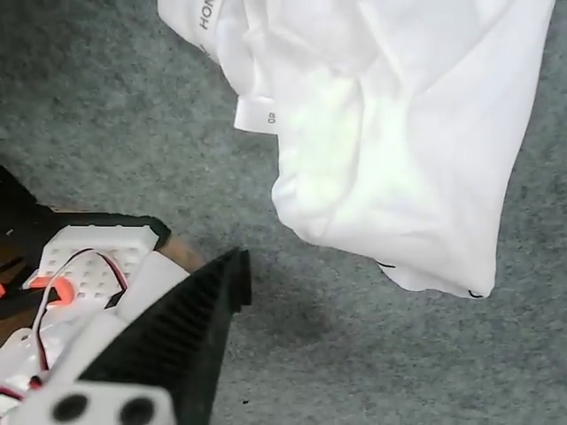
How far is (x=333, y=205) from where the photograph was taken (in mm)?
140

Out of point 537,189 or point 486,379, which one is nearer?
point 537,189

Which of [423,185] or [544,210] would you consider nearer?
[423,185]

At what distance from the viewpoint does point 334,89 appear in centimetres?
13.7

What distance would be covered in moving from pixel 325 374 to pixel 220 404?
0.289 ft

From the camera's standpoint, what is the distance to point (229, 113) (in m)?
0.184

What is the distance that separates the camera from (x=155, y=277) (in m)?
0.185

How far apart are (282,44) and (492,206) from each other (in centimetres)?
9.3

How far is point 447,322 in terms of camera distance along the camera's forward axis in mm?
239

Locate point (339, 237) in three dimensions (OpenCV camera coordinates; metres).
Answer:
(0.022, 0.011, 0.142)

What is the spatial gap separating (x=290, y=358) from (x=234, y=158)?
14.6 cm

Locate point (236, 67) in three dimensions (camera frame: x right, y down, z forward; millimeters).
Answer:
(-15, -50, 145)

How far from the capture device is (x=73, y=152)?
20.1cm

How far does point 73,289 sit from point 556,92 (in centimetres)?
25.4

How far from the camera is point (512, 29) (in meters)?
0.128

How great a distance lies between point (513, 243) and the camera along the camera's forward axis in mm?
206

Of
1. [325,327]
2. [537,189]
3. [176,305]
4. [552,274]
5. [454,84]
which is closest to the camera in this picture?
[176,305]

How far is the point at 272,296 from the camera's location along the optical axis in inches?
9.47

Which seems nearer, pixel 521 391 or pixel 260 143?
pixel 260 143

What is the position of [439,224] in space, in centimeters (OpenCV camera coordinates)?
(5.4, 0.6, 13.6)

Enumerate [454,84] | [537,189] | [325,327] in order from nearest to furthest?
1. [454,84]
2. [537,189]
3. [325,327]

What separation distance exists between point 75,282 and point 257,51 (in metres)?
0.165

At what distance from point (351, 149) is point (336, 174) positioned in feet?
0.034
